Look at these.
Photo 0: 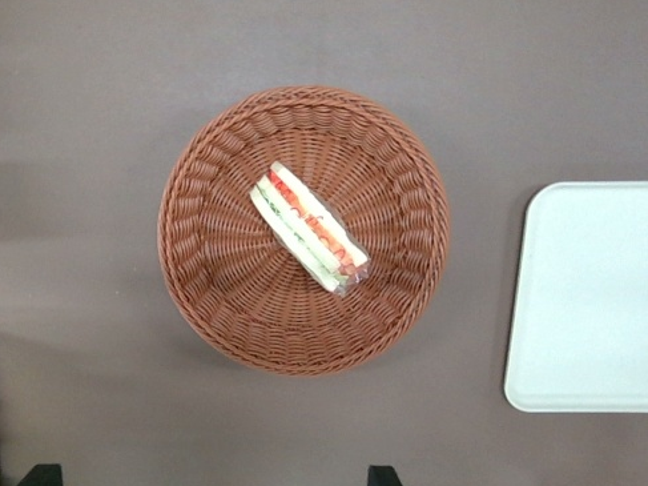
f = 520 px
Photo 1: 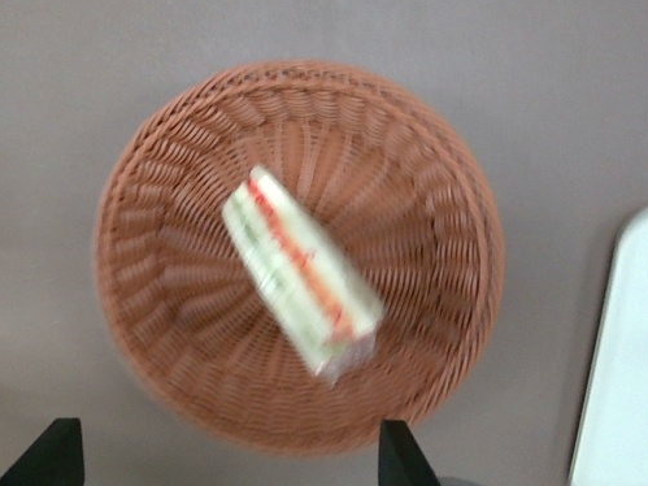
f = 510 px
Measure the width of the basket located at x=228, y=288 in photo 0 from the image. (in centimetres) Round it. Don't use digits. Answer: Twenty-nine centimetres
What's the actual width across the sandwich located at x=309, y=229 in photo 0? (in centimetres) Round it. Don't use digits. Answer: Five centimetres
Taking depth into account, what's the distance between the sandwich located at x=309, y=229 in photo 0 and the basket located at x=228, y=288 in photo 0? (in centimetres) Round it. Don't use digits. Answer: Fourteen centimetres
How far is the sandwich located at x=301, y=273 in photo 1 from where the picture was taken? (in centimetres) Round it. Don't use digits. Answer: Thirty-one centimetres
